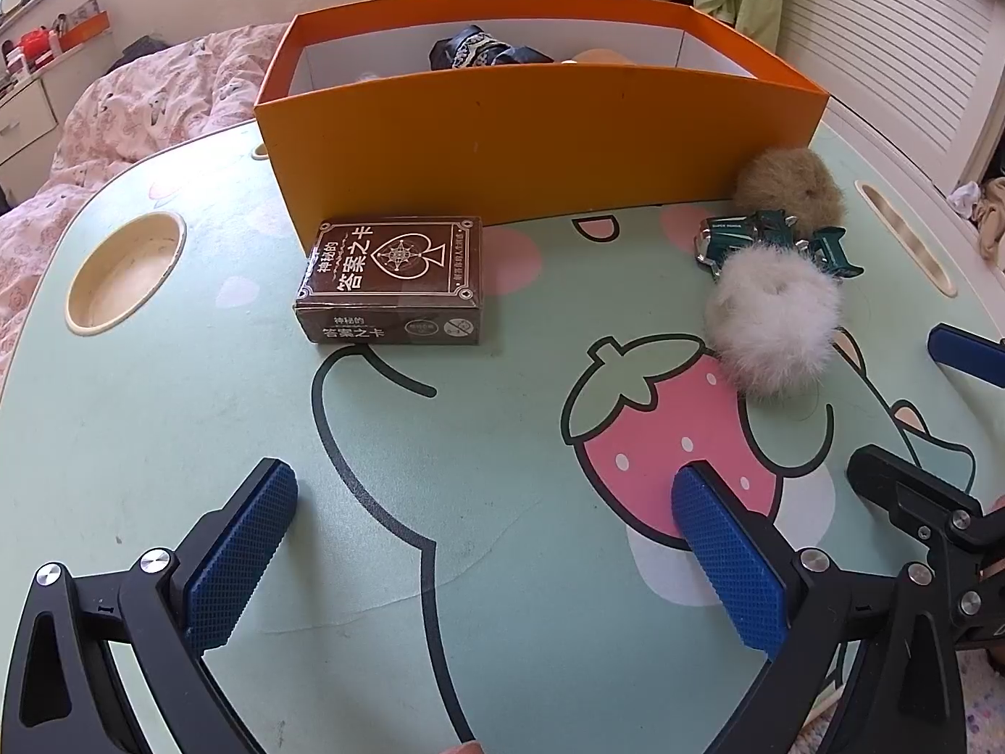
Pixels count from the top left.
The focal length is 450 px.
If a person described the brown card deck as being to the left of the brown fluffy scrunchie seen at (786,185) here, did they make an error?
no

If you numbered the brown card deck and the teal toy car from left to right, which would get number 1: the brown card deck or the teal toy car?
the brown card deck

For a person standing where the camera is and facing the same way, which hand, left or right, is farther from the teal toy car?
left

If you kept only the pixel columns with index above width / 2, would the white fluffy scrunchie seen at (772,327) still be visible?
yes

